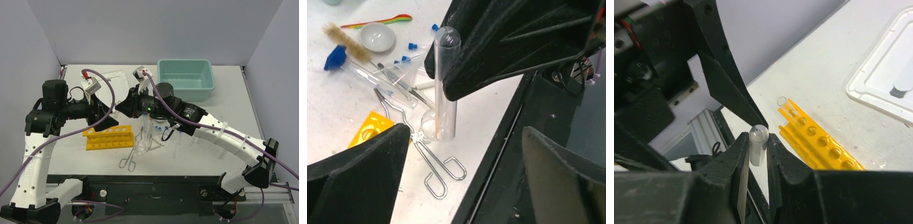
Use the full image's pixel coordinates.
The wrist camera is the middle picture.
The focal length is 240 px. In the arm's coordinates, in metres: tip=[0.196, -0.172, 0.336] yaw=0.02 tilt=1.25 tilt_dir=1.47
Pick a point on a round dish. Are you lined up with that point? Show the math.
Round dish: at (377, 37)
Where the gripper would land if lowered vertically: (410, 169)
Gap right in the image ≈ -0.089 m
Gap up in the image ≈ 0.249 m
Image right, in the arm's axes = (cos(yaw), sin(yaw)) = (cos(0.02), sin(0.02)) = (1.000, 0.020)
Image up, in the arm's axes = (-sin(yaw), cos(yaw)) = (-0.020, 1.000)
Move = gap right × image right + gap up × image up = -0.089 × (1.000, 0.020) + 0.249 × (-0.020, 1.000) = (-0.094, 0.247) m
New position = tip + move = (0.196, -0.172) + (-0.094, 0.247) = (0.102, 0.075) m
Distance to move = √((-0.094)² + 0.247²) = 0.264 m
Lined up (within 0.02 m)? 0.264 ≥ 0.02, so no
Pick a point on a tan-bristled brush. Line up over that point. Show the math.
Tan-bristled brush: at (349, 44)
Where the gripper would land if lowered vertically: (410, 169)
Gap right in the image ≈ -0.136 m
Gap up in the image ≈ 0.222 m
Image right, in the arm's axes = (cos(yaw), sin(yaw)) = (cos(0.02), sin(0.02)) = (1.000, 0.020)
Image up, in the arm's axes = (-sin(yaw), cos(yaw)) = (-0.020, 1.000)
Move = gap right × image right + gap up × image up = -0.136 × (1.000, 0.020) + 0.222 × (-0.020, 1.000) = (-0.140, 0.219) m
New position = tip + move = (0.196, -0.172) + (-0.140, 0.219) = (0.056, 0.047) m
Distance to move = √((-0.140)² + 0.219²) = 0.260 m
Lined up before the move (within 0.02 m)? 0.260 ≥ 0.02, so no
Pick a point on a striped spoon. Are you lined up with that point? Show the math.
Striped spoon: at (384, 21)
Where the gripper would land if lowered vertically: (410, 169)
Gap right in the image ≈ -0.083 m
Gap up in the image ≈ 0.298 m
Image right, in the arm's axes = (cos(yaw), sin(yaw)) = (cos(0.02), sin(0.02)) = (1.000, 0.020)
Image up, in the arm's axes = (-sin(yaw), cos(yaw)) = (-0.020, 1.000)
Move = gap right × image right + gap up × image up = -0.083 × (1.000, 0.020) + 0.298 × (-0.020, 1.000) = (-0.089, 0.296) m
New position = tip + move = (0.196, -0.172) + (-0.089, 0.296) = (0.107, 0.124) m
Distance to move = √((-0.089)² + 0.296²) = 0.309 m
Lined up (within 0.02 m)? 0.309 ≥ 0.02, so no
